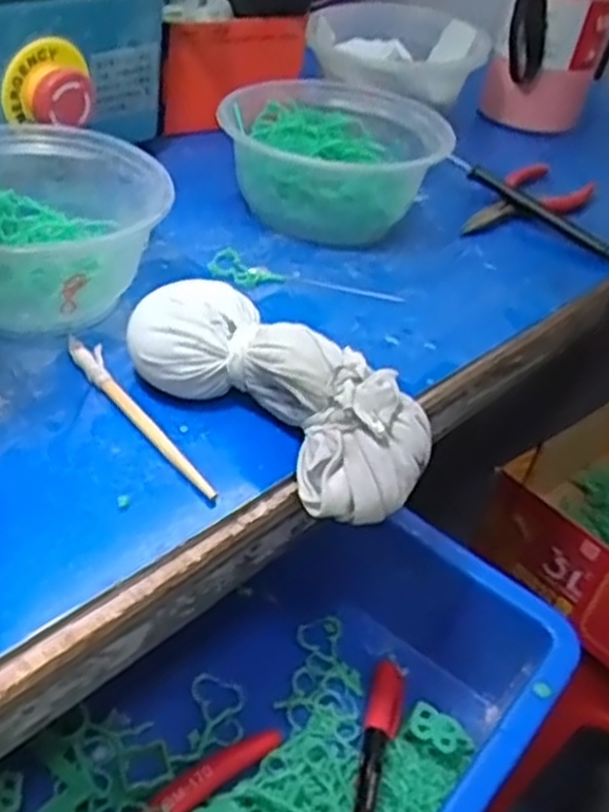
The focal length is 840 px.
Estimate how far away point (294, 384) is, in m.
0.330
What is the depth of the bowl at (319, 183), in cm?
50.2
